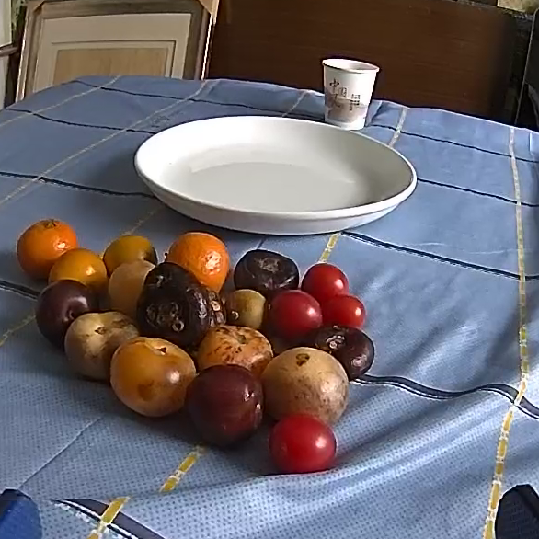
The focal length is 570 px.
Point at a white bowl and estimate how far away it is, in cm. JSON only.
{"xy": [239, 173], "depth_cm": 54.8}
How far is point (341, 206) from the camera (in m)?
0.504
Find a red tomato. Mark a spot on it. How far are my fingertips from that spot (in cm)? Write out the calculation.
Where the fingertips would meet: pixel (276, 490), depth ~ 12.9 cm
Red tomato: pixel (301, 443), depth ~ 25.6 cm
Ahead = object depth - fingertip depth = 25.6 - 12.9 = 12.7 cm
Right of the fingertips ~ 1.2 cm
Down from the fingertips ~ 1.4 cm
Distance = sqrt(ahead**2 + right**2 + down**2) = sqrt(12.7**2 + 1.2**2 + 1.4**2) = 12.8 cm
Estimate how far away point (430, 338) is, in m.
0.364
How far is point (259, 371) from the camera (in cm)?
30.3
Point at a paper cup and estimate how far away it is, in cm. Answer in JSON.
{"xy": [347, 77], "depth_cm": 65.8}
